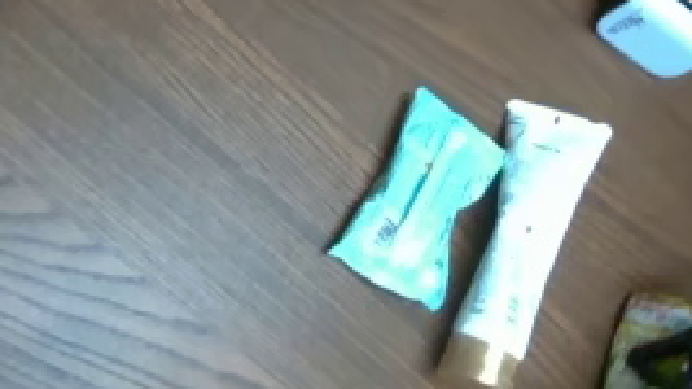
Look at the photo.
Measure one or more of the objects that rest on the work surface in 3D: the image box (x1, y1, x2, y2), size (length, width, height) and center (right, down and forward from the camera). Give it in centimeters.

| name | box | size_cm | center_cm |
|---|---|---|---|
| light blue packet | [329, 88, 505, 311] | [12.7, 7.5, 3.2] | [4.7, 0.2, 55.9] |

